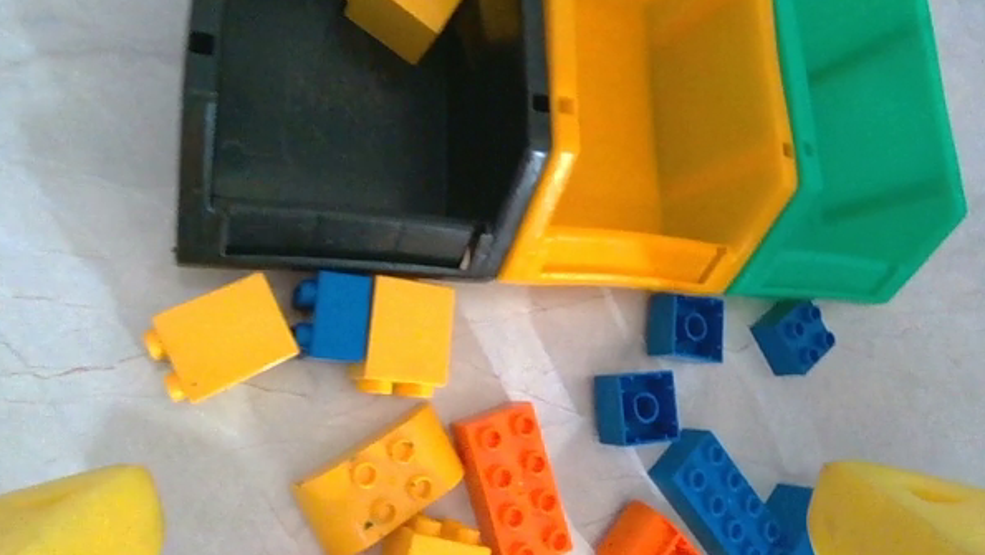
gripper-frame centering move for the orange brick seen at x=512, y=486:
right by 1 inch / down by 5 inches
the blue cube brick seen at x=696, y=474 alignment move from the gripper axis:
right by 4 inches / down by 6 inches
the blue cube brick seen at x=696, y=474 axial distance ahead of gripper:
6 inches
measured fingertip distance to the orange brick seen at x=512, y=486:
7 inches
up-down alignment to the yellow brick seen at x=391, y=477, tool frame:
down by 4 inches
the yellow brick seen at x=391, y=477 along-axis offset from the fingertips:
4 inches
